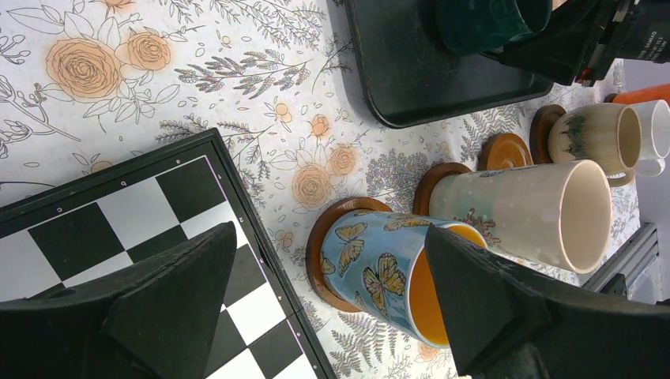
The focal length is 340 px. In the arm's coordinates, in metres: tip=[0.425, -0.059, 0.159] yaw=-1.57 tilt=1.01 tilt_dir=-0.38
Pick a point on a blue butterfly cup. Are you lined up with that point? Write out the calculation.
Blue butterfly cup: at (375, 270)
Spot straight below the gripper: (248, 222)
Error right in the image ≈ 0.066 m
Error up in the image ≈ -0.031 m
Image right, in the arm's axes = (cos(yaw), sin(yaw)) = (cos(-1.57), sin(-1.57)) = (0.001, -1.000)
Image up, in the arm's axes = (-sin(yaw), cos(yaw)) = (1.000, 0.001)
Move = error right × image right + error up × image up = 0.066 × (0.001, -1.000) + (-0.031) × (1.000, 0.001) = (-0.031, -0.066) m
Target = tip + move = (0.425, -0.059) + (-0.031, -0.066) = (0.394, -0.125) m
Length of the move = √((-0.031)² + (-0.066)²) = 0.073 m
Lined up (within 0.02 m)? 0.073 ≥ 0.02, so no
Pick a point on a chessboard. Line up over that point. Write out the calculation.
Chessboard: at (87, 228)
Spot straight below the gripper: (248, 222)
Error right in the image ≈ -0.099 m
Error up in the image ≈ -0.002 m
Image right, in the arm's axes = (cos(yaw), sin(yaw)) = (cos(-1.57), sin(-1.57)) = (0.001, -1.000)
Image up, in the arm's axes = (-sin(yaw), cos(yaw)) = (1.000, 0.001)
Move = error right × image right + error up × image up = -0.099 × (0.001, -1.000) + (-0.002) × (1.000, 0.001) = (-0.002, 0.099) m
Target = tip + move = (0.425, -0.059) + (-0.002, 0.099) = (0.423, 0.040) m
Length of the move = √((-0.002)² + 0.099²) = 0.099 m
Lined up already (within 0.02 m)? 0.099 ≥ 0.02, so no
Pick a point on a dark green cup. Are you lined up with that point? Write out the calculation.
Dark green cup: at (480, 24)
Spot straight below the gripper: (248, 222)
Error right in the image ≈ 0.220 m
Error up in the image ≈ 0.196 m
Image right, in the arm's axes = (cos(yaw), sin(yaw)) = (cos(-1.57), sin(-1.57)) = (0.001, -1.000)
Image up, in the arm's axes = (-sin(yaw), cos(yaw)) = (1.000, 0.001)
Move = error right × image right + error up × image up = 0.220 × (0.001, -1.000) + 0.196 × (1.000, 0.001) = (0.196, -0.220) m
Target = tip + move = (0.425, -0.059) + (0.196, -0.220) = (0.621, -0.279) m
Length of the move = √(0.196² + (-0.220)²) = 0.295 m
Lined up (within 0.02 m)? 0.295 ≥ 0.02, so no
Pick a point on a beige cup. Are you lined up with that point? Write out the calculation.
Beige cup: at (596, 133)
Spot straight below the gripper: (248, 222)
Error right in the image ≈ 0.429 m
Error up in the image ≈ 0.105 m
Image right, in the arm's axes = (cos(yaw), sin(yaw)) = (cos(-1.57), sin(-1.57)) = (0.001, -1.000)
Image up, in the arm's axes = (-sin(yaw), cos(yaw)) = (1.000, 0.001)
Move = error right × image right + error up × image up = 0.429 × (0.001, -1.000) + 0.105 × (1.000, 0.001) = (0.105, -0.429) m
Target = tip + move = (0.425, -0.059) + (0.105, -0.429) = (0.530, -0.488) m
Length of the move = √(0.105² + (-0.429)²) = 0.442 m
Lined up (within 0.02 m)? 0.442 ≥ 0.02, so no
